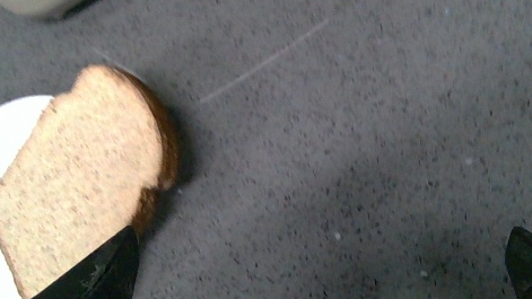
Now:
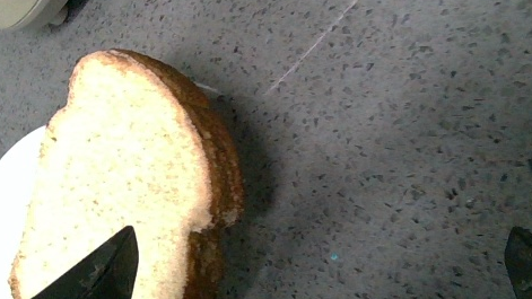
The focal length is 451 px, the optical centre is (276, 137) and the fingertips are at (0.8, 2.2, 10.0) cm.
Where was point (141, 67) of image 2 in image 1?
[132, 85]
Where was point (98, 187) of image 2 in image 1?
[82, 149]
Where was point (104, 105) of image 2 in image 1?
[98, 99]
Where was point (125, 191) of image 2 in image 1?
[102, 155]
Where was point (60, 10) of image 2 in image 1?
[62, 10]
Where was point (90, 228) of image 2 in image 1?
[69, 173]
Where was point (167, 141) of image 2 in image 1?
[139, 133]
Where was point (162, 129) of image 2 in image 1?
[137, 125]
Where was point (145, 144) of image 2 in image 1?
[123, 131]
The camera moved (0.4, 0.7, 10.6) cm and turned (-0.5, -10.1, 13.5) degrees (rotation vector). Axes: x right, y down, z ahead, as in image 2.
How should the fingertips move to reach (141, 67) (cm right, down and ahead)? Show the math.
Match in image 1: (132, 85)
Lens distortion: small
With the camera's turn undone = (132, 85) rotated by (0.5, 10.1, -13.5) degrees = (207, 108)
Disparity in x = 207 - 141 = 66 px
Pixels from centre = 207 - 276 = -69 px
Depth = (focal length * move right - pixels from centre * move ahead) / disparity = (451 * 0.4 - (-69) * 10.6) / 66 = (180.4 - (-731.4)) / 66 = 911.8 / 66 = 13.8 cm
Right of the camera = (x - centre x) * depth / focal length = (141 - 276) * 13.8 / 451 = -4.1 cm
Down from the camera = (y - centre y) * depth / focal length = (67 - 137) * 13.8 / 451 = -2.1 cm
From the fingertips = (right, down, depth) - fingertips = (-4.1, -2.1, 13.8) - (0.8, 2.2, 10.0) = (-4.9, -4.3, 3.8) cm
If I closed now, would that point be between the fingertips? no
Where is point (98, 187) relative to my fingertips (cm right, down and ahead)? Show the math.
Match in image 1: (82, 149)
Lens distortion: small
With the camera's turn undone = (82, 149) rotated by (0.5, 10.1, -13.5) degrees = (177, 178)
Disparity in x = 177 - 98 = 79 px
Pixels from centre = 177 - 276 = -99 px
Depth = (focal length * move right - pixels from centre * move ahead) / disparity = (451 * 0.4 - (-99) * 10.6) / 79 = (180.4 - (-1049.4)) / 79 = 1229.8 / 79 = 15.6 cm
Right of the camera = (x - centre x) * depth / focal length = (98 - 276) * 15.6 / 451 = -6.2 cm
Down from the camera = (y - centre y) * depth / focal length = (187 - 137) * 15.6 / 451 = 1.7 cm
From the fingertips = (right, down, depth) - fingertips = (-6.2, 1.7, 15.6) - (0.8, 2.2, 10.0) = (-7.0, -0.5, 5.6) cm
If I closed now, would that point be between the fingertips? no
